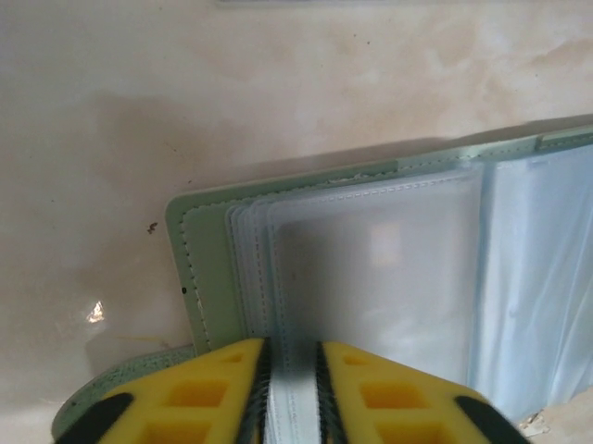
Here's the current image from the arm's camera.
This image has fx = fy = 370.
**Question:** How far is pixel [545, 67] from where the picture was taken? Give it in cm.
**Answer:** 10.0cm

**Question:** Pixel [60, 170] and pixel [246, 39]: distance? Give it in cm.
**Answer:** 4.8cm

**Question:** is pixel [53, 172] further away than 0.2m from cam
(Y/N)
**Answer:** N

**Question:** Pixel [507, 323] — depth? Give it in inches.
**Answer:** 4.5in

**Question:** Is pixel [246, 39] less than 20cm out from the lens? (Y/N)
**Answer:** Y

